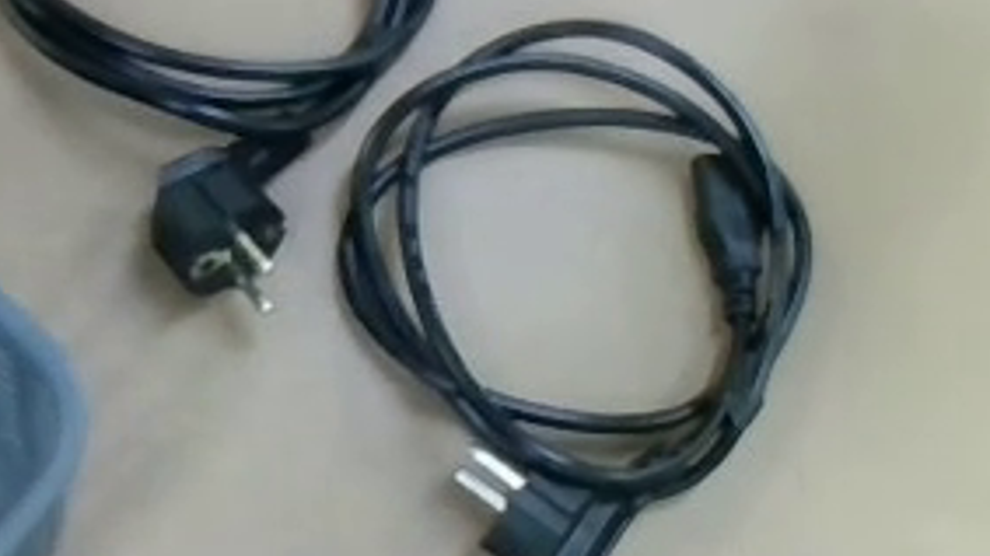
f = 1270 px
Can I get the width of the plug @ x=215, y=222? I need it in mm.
41mm
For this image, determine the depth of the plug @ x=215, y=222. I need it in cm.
36.7cm
